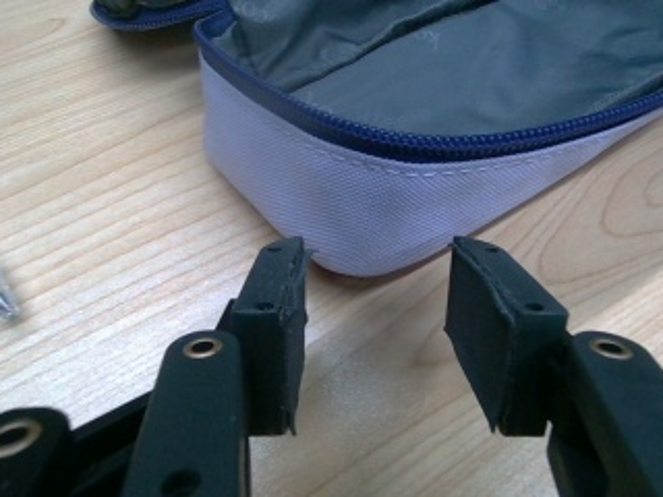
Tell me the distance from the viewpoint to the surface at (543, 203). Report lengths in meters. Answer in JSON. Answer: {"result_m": 0.145}
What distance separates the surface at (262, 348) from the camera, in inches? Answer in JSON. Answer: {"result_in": 2.8}
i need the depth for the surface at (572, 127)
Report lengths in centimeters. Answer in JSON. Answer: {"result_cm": 8.4}
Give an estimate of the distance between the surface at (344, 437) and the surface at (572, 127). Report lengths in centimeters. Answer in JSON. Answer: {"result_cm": 8.2}
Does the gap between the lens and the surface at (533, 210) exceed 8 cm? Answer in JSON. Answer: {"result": true}
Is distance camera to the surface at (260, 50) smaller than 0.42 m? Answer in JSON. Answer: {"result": true}
